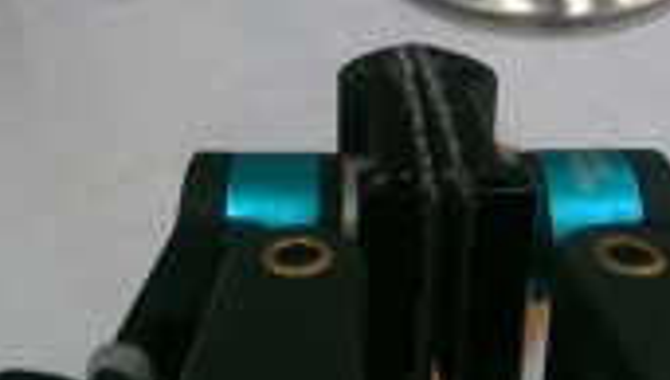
> which is nearer, the surface at (284, 268) or the surface at (95, 99)
Tell me briefly.
Closer: the surface at (284, 268)
> Camera-to-surface at (338, 295) range? Tell me briefly.
Approximately 6.2 cm.
> Depth-wise, the surface at (413, 178) or the surface at (68, 48): which comes first? Answer in a sentence.
The surface at (413, 178) is closer to the camera.
